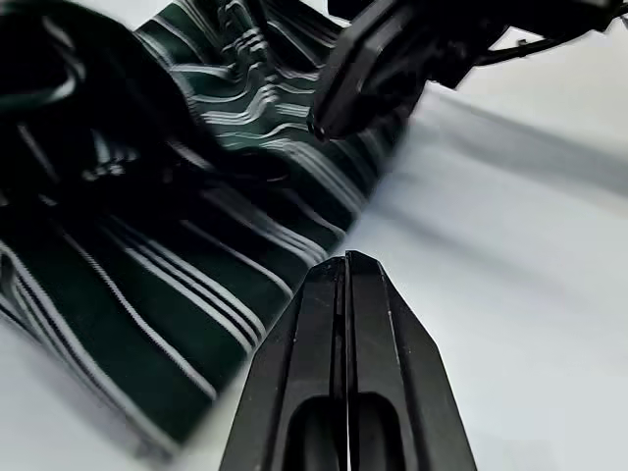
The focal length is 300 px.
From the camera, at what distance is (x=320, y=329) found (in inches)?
2.50

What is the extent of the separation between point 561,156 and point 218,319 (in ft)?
0.83

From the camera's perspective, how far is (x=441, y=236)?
0.593ft

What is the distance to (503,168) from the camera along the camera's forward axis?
207 millimetres

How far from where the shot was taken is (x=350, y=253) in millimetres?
86

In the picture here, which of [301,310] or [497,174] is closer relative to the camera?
[301,310]

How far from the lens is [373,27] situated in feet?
0.38

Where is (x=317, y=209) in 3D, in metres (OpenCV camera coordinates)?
(0.000, -0.024, 0.164)

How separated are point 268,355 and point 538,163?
9.36 inches

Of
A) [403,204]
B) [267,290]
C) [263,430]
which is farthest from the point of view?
[403,204]

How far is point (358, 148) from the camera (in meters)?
0.18

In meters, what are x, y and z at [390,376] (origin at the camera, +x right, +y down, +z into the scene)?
(0.013, 0.023, 0.055)

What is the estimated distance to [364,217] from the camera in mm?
182

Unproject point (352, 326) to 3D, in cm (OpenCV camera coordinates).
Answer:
(0.7, 1.6, 6.4)

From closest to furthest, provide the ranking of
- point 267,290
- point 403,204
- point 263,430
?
1. point 263,430
2. point 267,290
3. point 403,204

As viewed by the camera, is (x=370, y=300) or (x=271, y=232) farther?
(x=271, y=232)

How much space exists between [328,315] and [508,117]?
0.813 feet

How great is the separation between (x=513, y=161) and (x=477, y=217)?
2.37 inches

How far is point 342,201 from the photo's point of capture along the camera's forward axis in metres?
0.17

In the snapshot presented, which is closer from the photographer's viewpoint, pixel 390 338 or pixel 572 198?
pixel 390 338

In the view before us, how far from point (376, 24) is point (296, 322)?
11.9cm

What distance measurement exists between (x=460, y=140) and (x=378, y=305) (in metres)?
0.20

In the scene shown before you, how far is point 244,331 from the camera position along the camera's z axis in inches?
5.02
